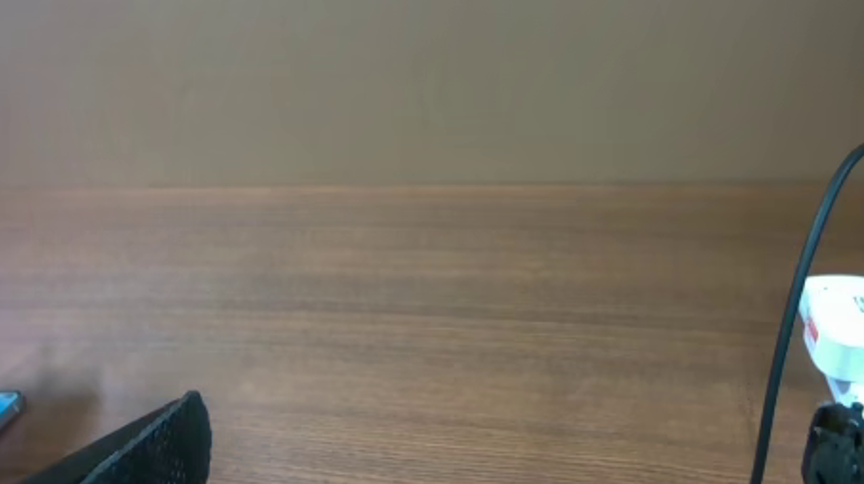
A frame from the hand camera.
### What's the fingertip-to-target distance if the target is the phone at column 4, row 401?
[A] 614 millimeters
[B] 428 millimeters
[B]

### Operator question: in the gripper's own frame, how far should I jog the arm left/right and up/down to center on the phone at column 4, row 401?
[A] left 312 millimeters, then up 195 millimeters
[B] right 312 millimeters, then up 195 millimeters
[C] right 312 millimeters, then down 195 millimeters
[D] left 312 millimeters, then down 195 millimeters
[D]

